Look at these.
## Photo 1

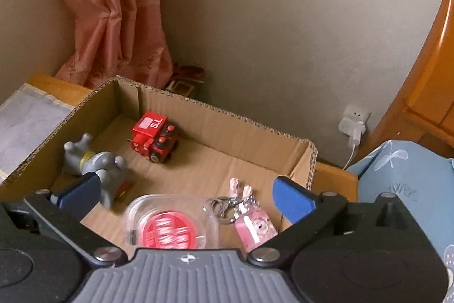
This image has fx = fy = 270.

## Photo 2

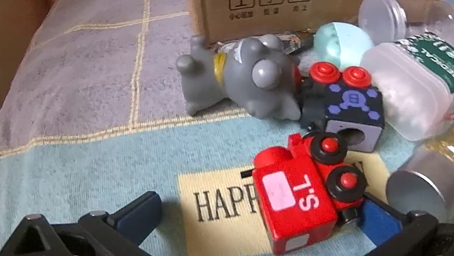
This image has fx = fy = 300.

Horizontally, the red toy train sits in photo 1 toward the left.
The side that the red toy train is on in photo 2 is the right.
